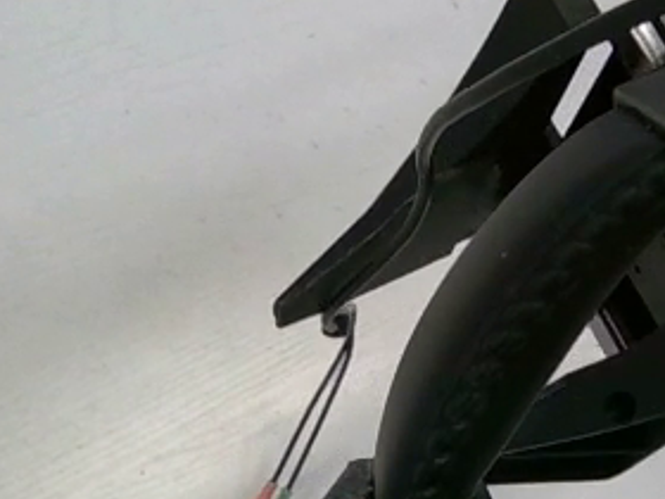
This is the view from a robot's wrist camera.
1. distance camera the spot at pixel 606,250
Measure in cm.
about 9.6 cm
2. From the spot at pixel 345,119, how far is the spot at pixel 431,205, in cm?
about 29.1 cm
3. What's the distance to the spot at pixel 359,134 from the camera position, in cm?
about 53.6 cm
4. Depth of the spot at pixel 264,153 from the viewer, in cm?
about 51.7 cm
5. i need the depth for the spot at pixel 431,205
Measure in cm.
about 25.3 cm
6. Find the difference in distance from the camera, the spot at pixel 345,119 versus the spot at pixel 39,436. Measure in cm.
about 10.3 cm
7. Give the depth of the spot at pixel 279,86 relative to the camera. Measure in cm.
about 53.5 cm
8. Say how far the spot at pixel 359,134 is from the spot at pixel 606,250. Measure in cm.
about 44.5 cm
